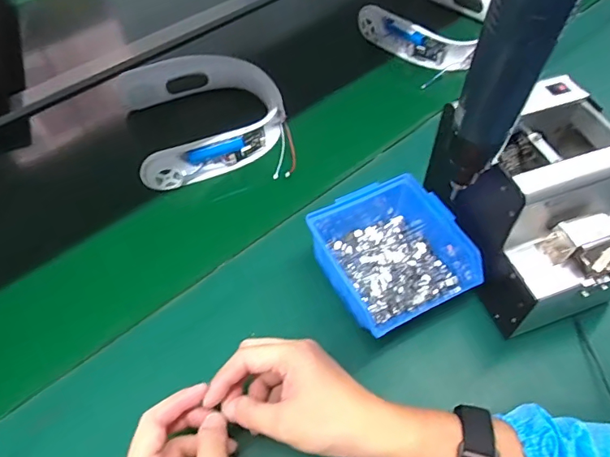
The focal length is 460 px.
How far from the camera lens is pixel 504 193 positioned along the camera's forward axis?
370 millimetres

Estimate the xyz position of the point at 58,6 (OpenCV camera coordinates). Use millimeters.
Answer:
(-908, -814, 1811)

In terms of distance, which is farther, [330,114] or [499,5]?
[330,114]

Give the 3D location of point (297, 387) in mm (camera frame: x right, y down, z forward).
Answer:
(-5, 115, 326)

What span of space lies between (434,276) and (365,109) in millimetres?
237

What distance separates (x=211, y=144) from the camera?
22.02 inches

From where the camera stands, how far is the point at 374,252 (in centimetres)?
47.5

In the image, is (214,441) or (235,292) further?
(235,292)

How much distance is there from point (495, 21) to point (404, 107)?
14.12 inches

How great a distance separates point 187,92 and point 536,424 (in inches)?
23.59

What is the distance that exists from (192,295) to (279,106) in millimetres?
291

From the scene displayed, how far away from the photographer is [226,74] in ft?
2.174

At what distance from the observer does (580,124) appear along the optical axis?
0.431 metres

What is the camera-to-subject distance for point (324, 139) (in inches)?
23.37

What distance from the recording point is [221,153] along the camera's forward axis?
57.0cm

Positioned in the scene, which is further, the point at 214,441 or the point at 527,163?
the point at 527,163

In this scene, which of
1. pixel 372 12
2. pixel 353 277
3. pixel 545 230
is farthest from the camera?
pixel 372 12

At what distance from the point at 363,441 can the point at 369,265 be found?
0.188 m

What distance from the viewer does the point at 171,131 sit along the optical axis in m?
0.739

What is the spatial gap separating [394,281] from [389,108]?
230mm

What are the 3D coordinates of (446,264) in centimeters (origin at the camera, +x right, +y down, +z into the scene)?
(14.4, 3.7, 46.4)

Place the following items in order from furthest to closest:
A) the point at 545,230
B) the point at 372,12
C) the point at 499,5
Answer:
the point at 372,12 > the point at 545,230 > the point at 499,5

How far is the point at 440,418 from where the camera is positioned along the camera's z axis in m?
0.328
